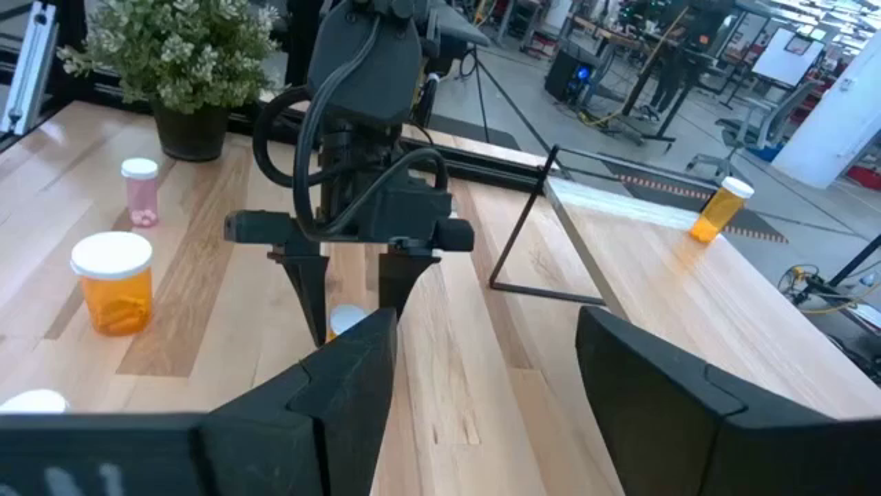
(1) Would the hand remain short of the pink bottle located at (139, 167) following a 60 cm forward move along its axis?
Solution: no
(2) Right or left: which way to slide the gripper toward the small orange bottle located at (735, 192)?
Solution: right
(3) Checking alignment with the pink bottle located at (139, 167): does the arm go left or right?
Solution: left
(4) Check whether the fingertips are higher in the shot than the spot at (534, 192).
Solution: no
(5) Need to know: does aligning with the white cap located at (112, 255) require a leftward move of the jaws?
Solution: yes
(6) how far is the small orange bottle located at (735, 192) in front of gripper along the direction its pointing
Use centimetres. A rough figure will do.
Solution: 29
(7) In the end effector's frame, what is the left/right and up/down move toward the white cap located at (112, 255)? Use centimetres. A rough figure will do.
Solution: left by 24 / down by 5
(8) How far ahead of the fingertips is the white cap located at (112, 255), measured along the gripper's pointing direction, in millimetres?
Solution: 181
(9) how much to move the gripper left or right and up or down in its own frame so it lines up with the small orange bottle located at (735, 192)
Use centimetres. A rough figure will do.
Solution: right by 25 / down by 4
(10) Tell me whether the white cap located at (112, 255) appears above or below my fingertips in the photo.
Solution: above
